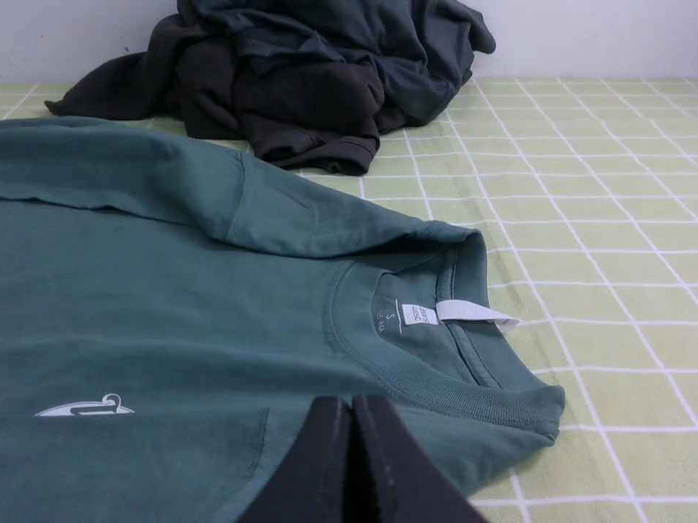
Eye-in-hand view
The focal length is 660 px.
### Depth of the white logo at pixel 83,408 from the viewer? Answer in a sentence.
The white logo at pixel 83,408 sits about 12.3in away.

### If you measured from the camera, would pixel 280,386 or pixel 426,312 be closer? Answer in a sentence.
Pixel 280,386 is closest.

### Looking at this photo, is pixel 76,91 or the ribbed collar at pixel 462,396 farther from where the picture was taken? Tell me briefly.
Pixel 76,91.

### Is pixel 662,38 at a shallower depth than pixel 381,492? (yes/no)
No.

### Pixel 108,45 is how far from pixel 662,38? Tell me briefly.
About 23.9in apart.

